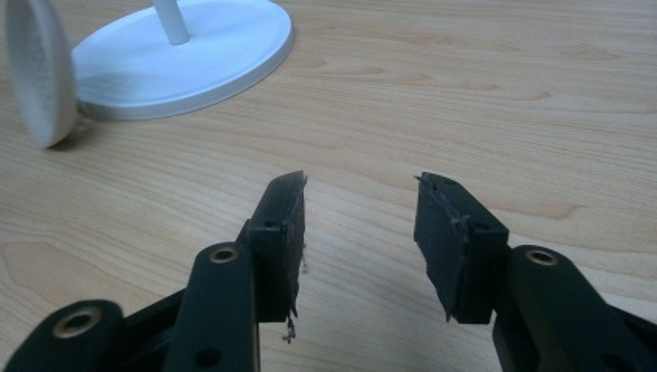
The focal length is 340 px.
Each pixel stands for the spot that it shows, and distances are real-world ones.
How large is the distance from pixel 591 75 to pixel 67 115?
1.188 feet

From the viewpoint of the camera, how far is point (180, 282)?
16.0 centimetres

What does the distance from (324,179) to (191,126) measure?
0.112 metres

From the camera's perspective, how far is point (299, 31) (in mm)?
321

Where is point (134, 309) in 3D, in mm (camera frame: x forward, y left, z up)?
(152, 88, -56)

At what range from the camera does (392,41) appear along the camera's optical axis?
293 millimetres

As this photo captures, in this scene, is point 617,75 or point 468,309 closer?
point 468,309

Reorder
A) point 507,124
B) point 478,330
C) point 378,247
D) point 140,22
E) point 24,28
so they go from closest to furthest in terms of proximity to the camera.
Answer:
point 478,330 < point 378,247 < point 507,124 < point 24,28 < point 140,22

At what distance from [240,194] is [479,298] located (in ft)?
0.478

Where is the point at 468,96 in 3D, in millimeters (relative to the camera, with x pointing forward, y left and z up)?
(233, -99, 63)

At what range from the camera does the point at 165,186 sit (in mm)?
203

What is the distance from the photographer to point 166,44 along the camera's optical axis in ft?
1.017

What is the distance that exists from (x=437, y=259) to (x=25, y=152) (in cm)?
29.0

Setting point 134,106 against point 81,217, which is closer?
point 81,217

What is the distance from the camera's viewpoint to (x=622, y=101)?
21.6cm

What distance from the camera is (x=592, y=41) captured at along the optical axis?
26.5 cm

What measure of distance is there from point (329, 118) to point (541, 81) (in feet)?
0.506

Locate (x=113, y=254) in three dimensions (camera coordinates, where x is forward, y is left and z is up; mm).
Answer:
(174, 111, -36)

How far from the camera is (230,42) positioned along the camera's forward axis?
297 mm

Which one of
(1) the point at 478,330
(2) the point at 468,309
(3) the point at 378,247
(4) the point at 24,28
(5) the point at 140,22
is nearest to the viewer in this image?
(2) the point at 468,309

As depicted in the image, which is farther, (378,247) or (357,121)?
(357,121)

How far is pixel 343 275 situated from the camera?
15.6 centimetres

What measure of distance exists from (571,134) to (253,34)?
259 millimetres
